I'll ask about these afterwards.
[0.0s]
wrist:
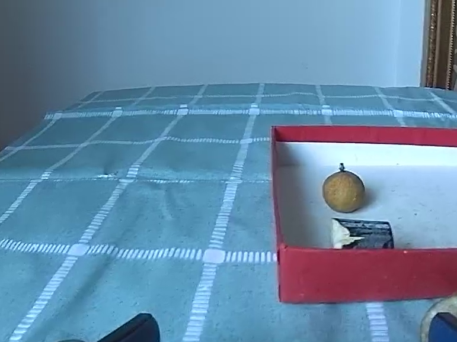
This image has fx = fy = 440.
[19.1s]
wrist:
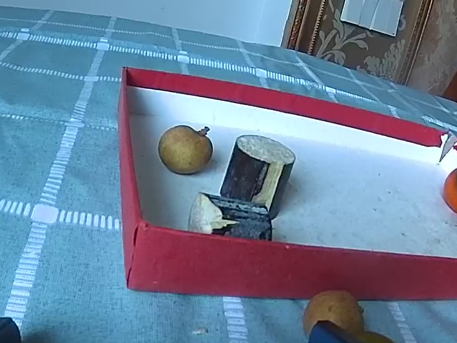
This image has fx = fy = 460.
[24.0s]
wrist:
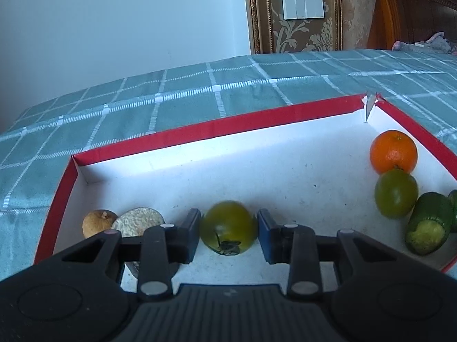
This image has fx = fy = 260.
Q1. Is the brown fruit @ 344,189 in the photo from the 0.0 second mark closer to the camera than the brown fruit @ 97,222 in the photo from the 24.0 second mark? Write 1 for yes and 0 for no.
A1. 0

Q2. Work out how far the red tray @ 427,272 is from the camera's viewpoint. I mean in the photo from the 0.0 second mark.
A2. 0.212 metres

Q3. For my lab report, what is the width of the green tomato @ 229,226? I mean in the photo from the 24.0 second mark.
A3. 0.032 metres

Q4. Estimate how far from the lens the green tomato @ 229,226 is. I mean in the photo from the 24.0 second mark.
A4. 0.139 metres

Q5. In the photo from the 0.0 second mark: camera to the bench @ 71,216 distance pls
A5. 0.299 metres

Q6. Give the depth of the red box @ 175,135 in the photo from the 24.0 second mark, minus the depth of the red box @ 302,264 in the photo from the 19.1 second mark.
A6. 0.043 metres

